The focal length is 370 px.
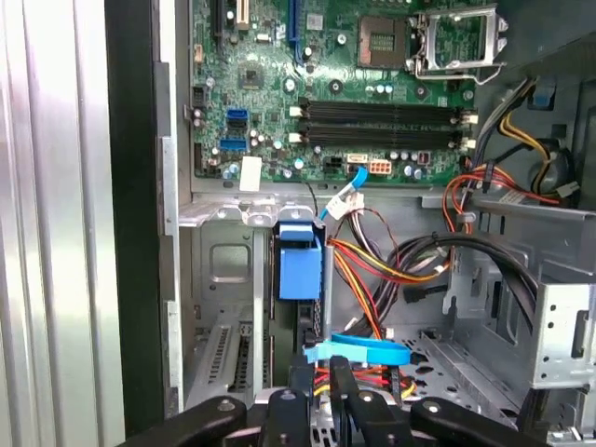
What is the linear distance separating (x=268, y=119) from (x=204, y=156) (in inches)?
2.46

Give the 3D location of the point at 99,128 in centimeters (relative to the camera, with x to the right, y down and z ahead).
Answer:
(-17.4, -8.8, 31.9)

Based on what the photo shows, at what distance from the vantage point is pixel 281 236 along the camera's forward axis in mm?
180

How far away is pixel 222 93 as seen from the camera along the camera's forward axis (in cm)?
30.3

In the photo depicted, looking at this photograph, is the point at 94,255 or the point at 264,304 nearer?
the point at 264,304

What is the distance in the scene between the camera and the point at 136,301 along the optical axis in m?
0.17

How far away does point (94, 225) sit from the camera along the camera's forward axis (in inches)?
13.03

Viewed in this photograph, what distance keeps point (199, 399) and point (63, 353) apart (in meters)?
0.20

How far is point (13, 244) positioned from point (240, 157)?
0.722 feet

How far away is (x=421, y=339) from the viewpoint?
35.6 centimetres

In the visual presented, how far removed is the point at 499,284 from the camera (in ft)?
1.16

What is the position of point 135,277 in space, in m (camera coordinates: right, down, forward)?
(-0.073, 0.022, 0.165)

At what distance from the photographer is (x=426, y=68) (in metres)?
0.31

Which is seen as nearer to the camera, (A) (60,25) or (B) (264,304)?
(B) (264,304)

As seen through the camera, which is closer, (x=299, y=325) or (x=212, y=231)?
(x=299, y=325)

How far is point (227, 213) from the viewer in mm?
179

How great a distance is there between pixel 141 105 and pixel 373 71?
0.22 m
